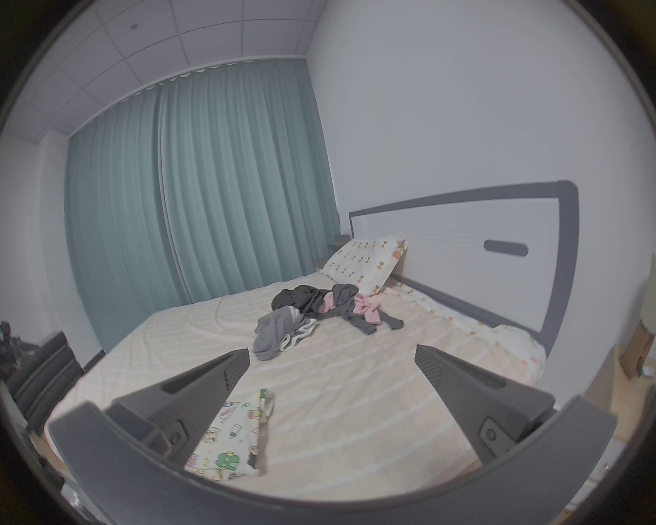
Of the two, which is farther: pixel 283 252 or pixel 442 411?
pixel 283 252

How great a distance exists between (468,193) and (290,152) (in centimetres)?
164.2

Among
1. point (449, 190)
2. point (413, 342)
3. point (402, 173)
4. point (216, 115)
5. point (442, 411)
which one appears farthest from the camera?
point (216, 115)

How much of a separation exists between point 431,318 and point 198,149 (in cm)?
219.9

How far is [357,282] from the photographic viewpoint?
94.0cm

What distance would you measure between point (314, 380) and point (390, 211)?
0.916 meters

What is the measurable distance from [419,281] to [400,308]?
0.236m

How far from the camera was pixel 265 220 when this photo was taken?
1.603 m

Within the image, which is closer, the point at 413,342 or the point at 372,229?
the point at 413,342

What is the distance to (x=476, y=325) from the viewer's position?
48.1cm

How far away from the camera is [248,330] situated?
77.9cm

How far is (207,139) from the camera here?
4.166ft

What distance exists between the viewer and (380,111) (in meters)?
0.791

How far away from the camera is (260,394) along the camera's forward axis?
0.372 metres

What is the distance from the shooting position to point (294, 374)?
1.592ft

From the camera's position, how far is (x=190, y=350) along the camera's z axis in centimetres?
64.3

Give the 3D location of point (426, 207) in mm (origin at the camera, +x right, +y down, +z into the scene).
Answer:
(441, -249, 704)

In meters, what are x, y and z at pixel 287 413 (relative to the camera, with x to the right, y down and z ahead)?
(-0.100, 0.374, 0.354)

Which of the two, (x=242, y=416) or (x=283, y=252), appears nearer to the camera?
(x=242, y=416)

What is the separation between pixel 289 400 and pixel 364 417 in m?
0.202

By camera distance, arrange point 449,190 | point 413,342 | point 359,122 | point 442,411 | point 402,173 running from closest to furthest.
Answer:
1. point 442,411
2. point 413,342
3. point 449,190
4. point 402,173
5. point 359,122

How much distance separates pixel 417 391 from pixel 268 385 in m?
0.412

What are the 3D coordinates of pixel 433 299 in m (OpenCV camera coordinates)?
(0.497, 0.167, 0.743)
